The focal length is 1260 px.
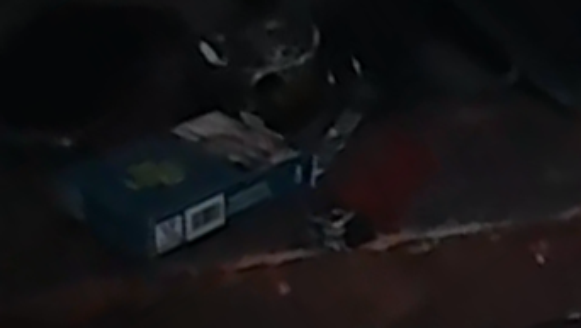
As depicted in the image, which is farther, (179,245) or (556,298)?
(556,298)

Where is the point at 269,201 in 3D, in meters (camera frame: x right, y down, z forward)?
(-0.008, 0.014, 0.474)

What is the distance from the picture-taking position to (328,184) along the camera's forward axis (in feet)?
1.615

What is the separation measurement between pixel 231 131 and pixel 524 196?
0.381 feet

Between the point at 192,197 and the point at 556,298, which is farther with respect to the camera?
the point at 556,298

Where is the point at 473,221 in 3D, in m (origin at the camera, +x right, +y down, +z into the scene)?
(0.068, 0.022, 0.478)

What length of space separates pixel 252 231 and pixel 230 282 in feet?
0.070

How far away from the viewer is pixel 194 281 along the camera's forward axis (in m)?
0.453

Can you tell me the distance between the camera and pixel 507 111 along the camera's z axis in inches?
21.38

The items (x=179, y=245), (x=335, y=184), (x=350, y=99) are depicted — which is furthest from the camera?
(x=350, y=99)

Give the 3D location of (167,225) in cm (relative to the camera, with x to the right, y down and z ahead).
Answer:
(-4.4, 2.2, 44.4)

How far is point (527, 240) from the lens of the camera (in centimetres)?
48.8

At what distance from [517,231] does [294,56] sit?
121mm

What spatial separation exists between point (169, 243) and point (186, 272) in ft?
0.041

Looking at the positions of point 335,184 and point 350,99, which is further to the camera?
point 350,99

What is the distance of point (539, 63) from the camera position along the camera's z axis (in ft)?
1.841

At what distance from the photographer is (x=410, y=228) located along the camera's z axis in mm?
468

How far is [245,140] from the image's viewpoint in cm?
48.7

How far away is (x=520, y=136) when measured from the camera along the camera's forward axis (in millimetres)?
529

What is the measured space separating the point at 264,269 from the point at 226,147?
5.7 cm

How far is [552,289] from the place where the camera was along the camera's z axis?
1.671ft

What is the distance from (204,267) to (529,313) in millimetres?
145

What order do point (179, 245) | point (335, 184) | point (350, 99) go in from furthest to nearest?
point (350, 99), point (335, 184), point (179, 245)
